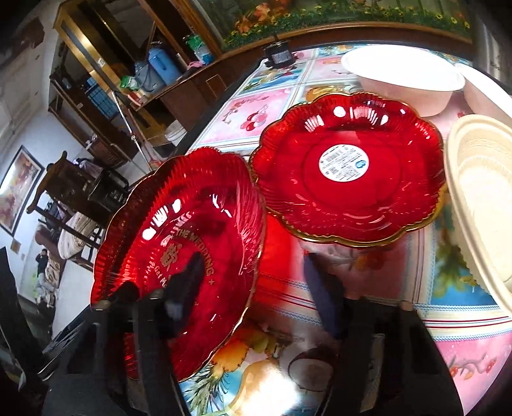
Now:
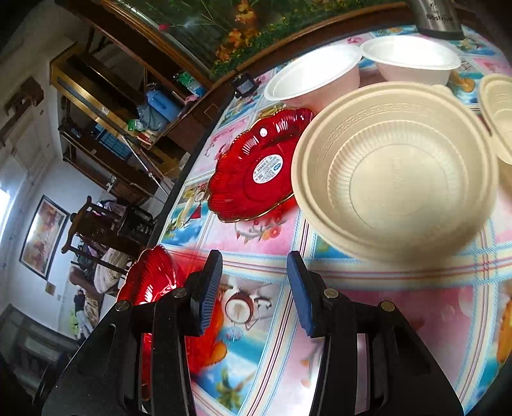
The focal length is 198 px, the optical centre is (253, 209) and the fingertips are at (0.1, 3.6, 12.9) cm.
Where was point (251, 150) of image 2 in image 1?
[316, 130]
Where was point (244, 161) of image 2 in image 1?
[303, 141]
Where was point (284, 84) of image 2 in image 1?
[363, 64]
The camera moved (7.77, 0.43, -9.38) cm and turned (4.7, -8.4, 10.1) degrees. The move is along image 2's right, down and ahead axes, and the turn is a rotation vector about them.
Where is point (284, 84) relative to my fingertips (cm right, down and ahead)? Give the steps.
Match in image 1: (363, 64)
Lens distortion: too large to triangulate
Depth by eye ≈ 25.5 cm
Right of the camera ≈ 4.6 cm
Down from the camera ≈ -19.0 cm
From the fingertips = (right, down, depth) − fingertips = (4.6, -19.0, 25.5) − (0.1, 3.6, 12.9) = (4.5, -22.6, 12.6) cm
Between the fingers? no
